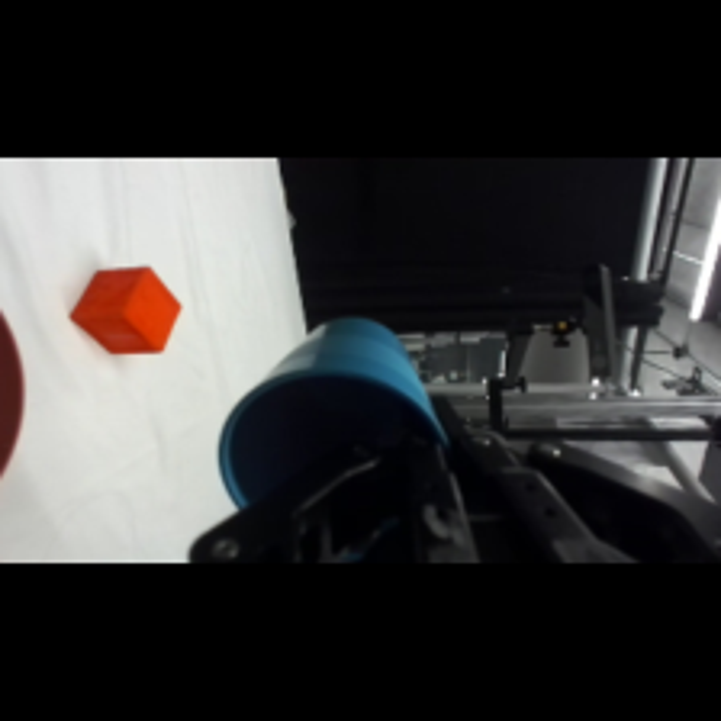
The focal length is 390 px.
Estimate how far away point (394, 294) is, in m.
1.603
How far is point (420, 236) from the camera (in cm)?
153.6
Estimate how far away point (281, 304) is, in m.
0.708
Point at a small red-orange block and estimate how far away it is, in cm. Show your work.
Position in the image: (127, 310)
Edges: (101, 341), (160, 282)
Span in pixels = √((160 - 101)² + (341 - 282)²) = 83 px
Physical span ≈ 7.1 cm
Distance from the camera = focal length × physical span / span in pixels = 390 × 7.1 / 83 = 33.4 cm
